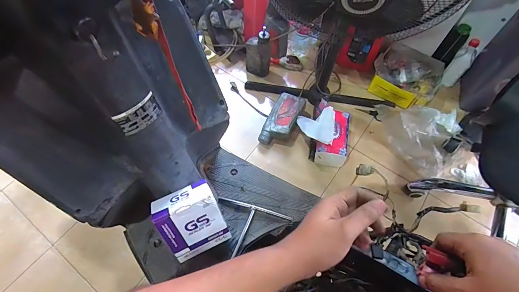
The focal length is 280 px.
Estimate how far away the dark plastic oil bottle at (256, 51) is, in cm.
116.0
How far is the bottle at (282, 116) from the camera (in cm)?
107.7
